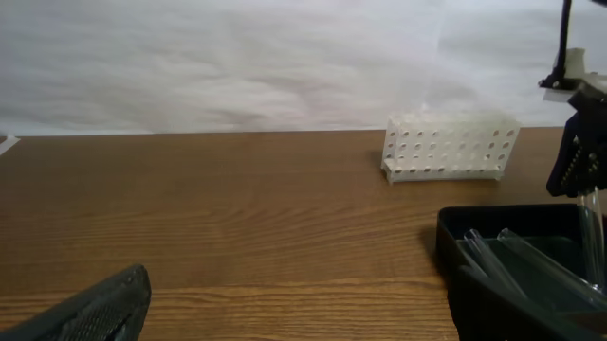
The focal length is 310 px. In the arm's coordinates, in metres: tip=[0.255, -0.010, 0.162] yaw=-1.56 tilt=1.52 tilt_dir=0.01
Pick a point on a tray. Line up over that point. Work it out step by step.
Tray: at (455, 247)
Spot straight below the gripper: below the picture
Gap right in the picture ≈ 0.147 m
Gap up in the picture ≈ 0.168 m
Picture right, in the arm's axes = (cos(yaw), sin(yaw)) = (cos(-1.56), sin(-1.56)) = (0.011, -1.000)
Picture up, in the arm's axes = (-sin(yaw), cos(yaw)) = (1.000, 0.011)
Move = gap right × picture right + gap up × picture up = 0.147 × (0.011, -1.000) + 0.168 × (1.000, 0.011) = (0.170, -0.145) m
Target = tip + move = (0.255, -0.010) + (0.170, -0.145) = (0.425, -0.155) m
Distance to move = √(0.170² + (-0.145)²) = 0.223 m
Already lined up (within 0.02 m)? 0.223 ≥ 0.02, so no
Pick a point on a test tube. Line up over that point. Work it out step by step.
Test tube: at (593, 223)
Spot straight below the gripper: below the picture
Gap right in the picture ≈ 0.287 m
Gap up in the picture ≈ 0.194 m
Picture right, in the arm's axes = (cos(yaw), sin(yaw)) = (cos(-1.56), sin(-1.56)) = (0.011, -1.000)
Picture up, in the arm's axes = (-sin(yaw), cos(yaw)) = (1.000, 0.011)
Move = gap right × picture right + gap up × picture up = 0.287 × (0.011, -1.000) + 0.194 × (1.000, 0.011) = (0.197, -0.285) m
Target = tip + move = (0.255, -0.010) + (0.197, -0.285) = (0.452, -0.295) m
Distance to move = √(0.197² + (-0.285)²) = 0.346 m
Already lined up (within 0.02 m)? 0.346 ≥ 0.02, so no
